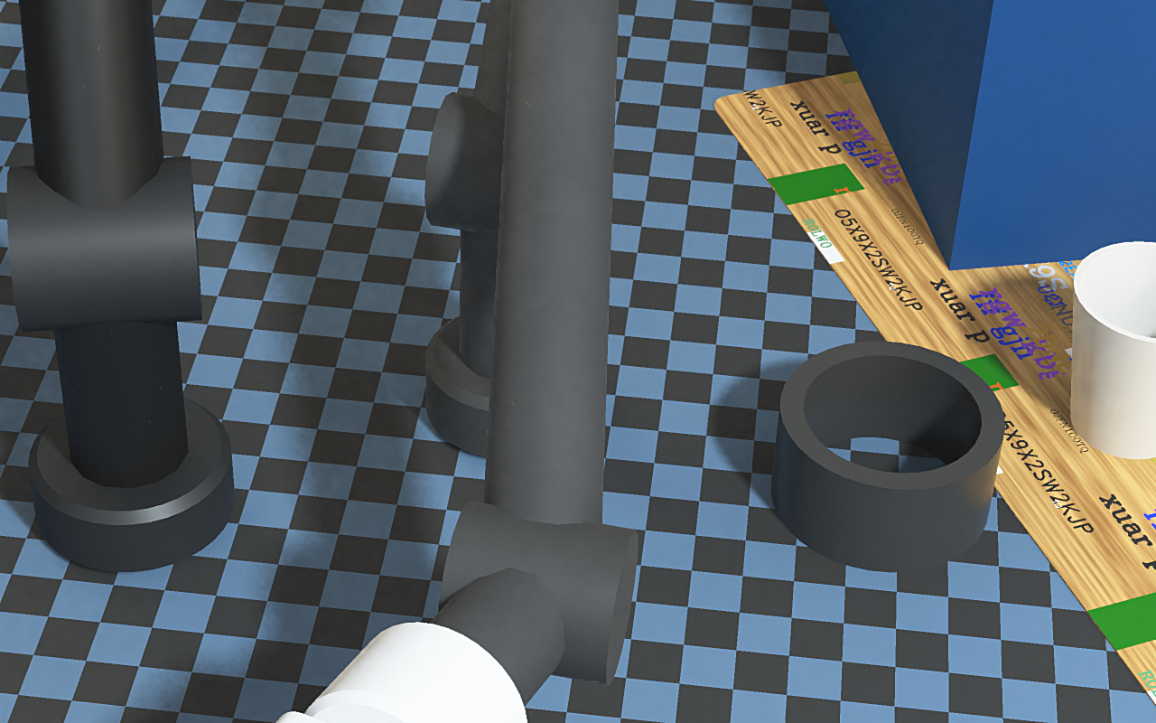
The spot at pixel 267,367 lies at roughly 1133 mm from the camera.
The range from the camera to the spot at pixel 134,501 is 1011 mm.
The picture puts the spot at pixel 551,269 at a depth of 917 mm.
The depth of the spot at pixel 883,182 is 1260 mm.
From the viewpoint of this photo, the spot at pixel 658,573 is 1039 mm away.
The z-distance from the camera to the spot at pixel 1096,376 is 1079 mm.
